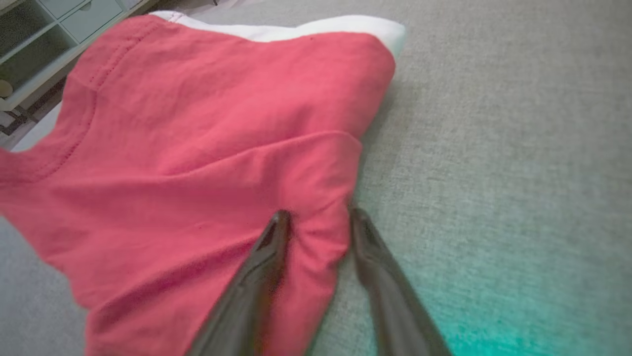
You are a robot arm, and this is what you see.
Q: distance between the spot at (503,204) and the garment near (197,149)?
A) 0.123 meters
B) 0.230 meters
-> A
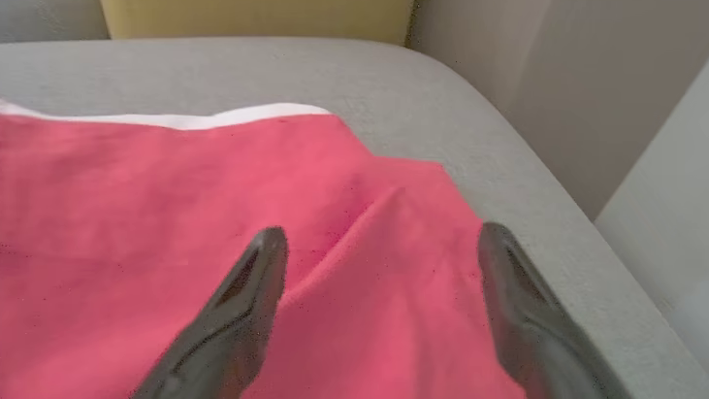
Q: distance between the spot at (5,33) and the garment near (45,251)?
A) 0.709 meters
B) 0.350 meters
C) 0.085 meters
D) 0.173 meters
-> B
